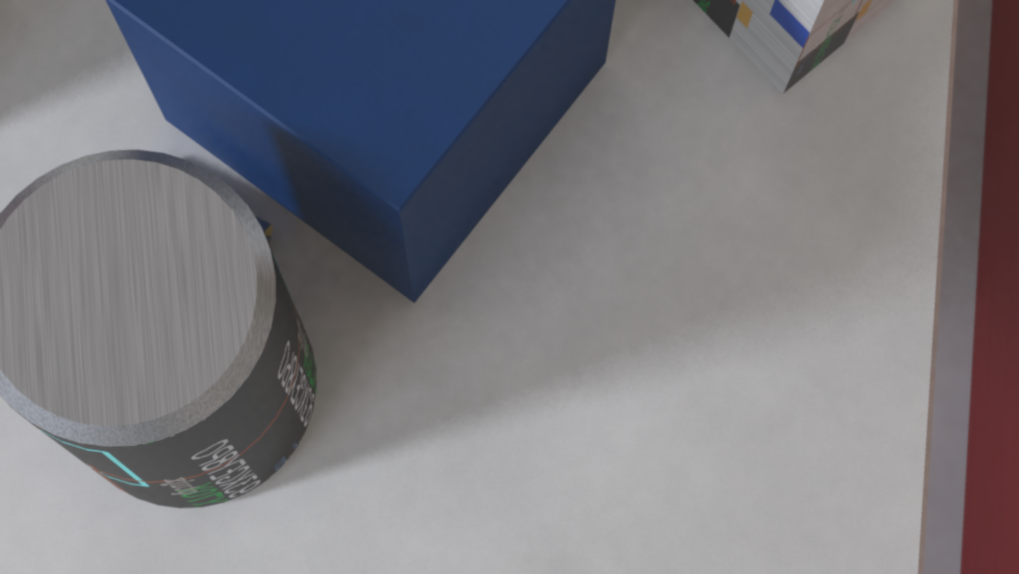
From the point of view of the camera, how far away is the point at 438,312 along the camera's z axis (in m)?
0.523

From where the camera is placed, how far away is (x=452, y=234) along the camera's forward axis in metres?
0.508

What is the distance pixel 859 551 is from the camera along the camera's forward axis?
505mm

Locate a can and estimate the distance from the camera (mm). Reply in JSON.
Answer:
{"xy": [152, 328], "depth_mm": 408}

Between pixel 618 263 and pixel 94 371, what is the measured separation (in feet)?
0.597

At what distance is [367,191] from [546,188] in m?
0.106

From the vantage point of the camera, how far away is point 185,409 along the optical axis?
403 millimetres

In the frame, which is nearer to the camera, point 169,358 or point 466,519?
point 169,358

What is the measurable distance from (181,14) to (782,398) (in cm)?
20.9

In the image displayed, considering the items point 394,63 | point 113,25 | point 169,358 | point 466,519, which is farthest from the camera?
point 113,25

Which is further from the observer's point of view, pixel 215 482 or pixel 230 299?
pixel 215 482

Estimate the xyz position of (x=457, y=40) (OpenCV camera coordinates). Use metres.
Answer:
(-0.014, -0.064, 0.449)

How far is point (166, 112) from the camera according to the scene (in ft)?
1.730

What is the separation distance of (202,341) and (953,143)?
3.019 ft

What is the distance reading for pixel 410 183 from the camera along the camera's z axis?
1.439ft

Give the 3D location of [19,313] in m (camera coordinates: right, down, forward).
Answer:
(-0.116, 0.006, 0.408)

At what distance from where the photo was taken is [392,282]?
1.702 feet

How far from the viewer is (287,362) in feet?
1.463
